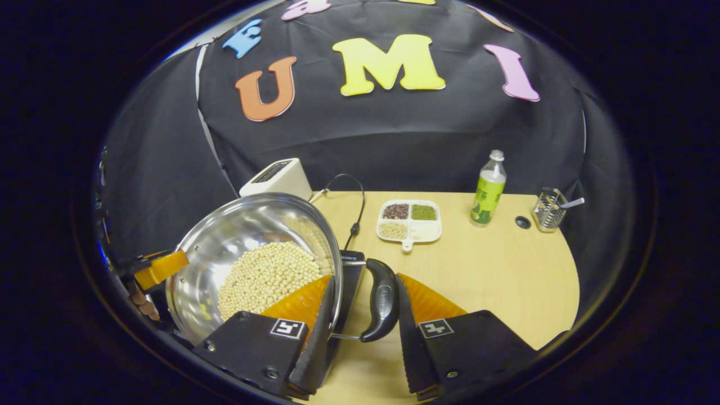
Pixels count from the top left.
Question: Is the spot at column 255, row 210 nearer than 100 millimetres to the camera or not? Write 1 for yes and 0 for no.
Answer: 0

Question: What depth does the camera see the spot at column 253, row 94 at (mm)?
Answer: 511

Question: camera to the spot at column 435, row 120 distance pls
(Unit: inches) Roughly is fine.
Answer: 20

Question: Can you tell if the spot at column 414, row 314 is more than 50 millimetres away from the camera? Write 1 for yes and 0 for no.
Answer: 1

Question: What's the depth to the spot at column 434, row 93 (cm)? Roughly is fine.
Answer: 44

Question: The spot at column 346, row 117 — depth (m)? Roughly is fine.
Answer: 0.56

